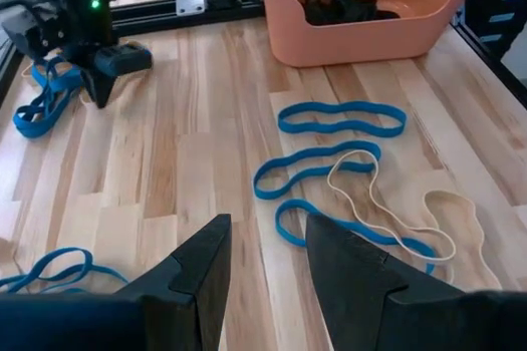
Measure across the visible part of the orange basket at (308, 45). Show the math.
Physical size ≈ 23.1 cm
Edge pixels: (268, 28), (443, 28)
Size in the image = 443 - 268 = 175 px
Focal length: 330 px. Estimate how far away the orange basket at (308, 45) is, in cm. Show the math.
Distance = focal length × physical size / size in the image = 330 × 23.1 / 175 = 43.6 cm
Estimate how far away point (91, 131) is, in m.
0.449
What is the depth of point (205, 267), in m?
0.068
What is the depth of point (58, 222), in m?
0.369
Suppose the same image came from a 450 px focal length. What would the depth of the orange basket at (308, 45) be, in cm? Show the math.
Distance = focal length × physical size / size in the image = 450 × 23.1 / 175 = 59.4 cm
